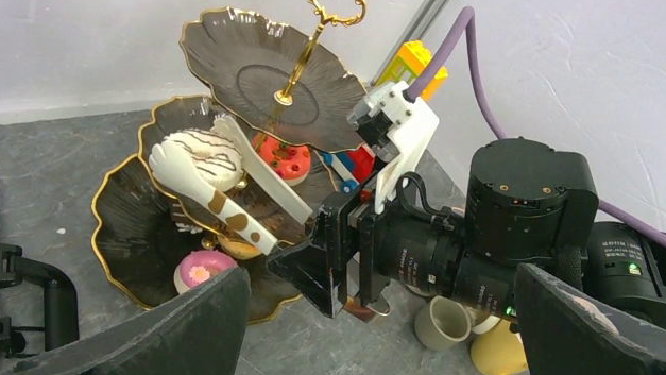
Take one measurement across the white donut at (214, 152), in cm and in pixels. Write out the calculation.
Real size ≈ 5.9 cm
Edges: (187, 129), (238, 180)
Size in the image = √((238 − 187)² + (180 − 129)²) = 72 px
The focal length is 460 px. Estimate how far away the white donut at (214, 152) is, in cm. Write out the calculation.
Depth = focal length × real size / size in the image = 460 × 5.9 / 72 = 37.7 cm
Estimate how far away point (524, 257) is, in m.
0.27
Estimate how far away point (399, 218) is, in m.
0.32
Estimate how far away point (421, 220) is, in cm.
32.1
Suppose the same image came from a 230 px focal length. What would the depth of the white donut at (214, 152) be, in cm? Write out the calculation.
Depth = focal length × real size / size in the image = 230 × 5.9 / 72 = 18.8 cm
